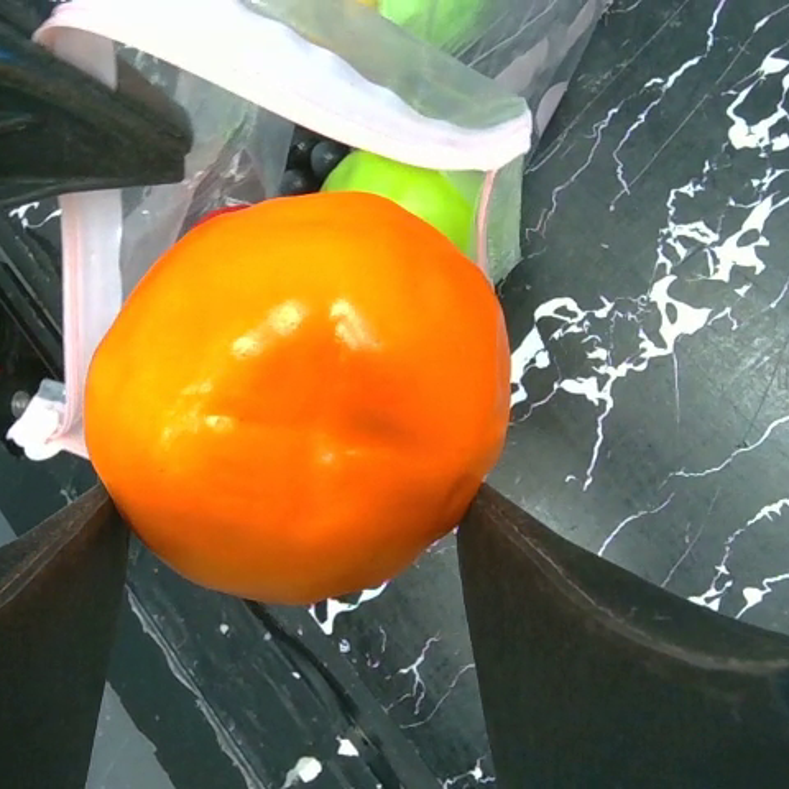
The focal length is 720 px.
Could a parallel gripper set to 5 cm close around the round orange toy fruit? No.
camera to the round orange toy fruit distance pls
Measure in centimeters. Reply in plain English. It's about 11.2 cm away.
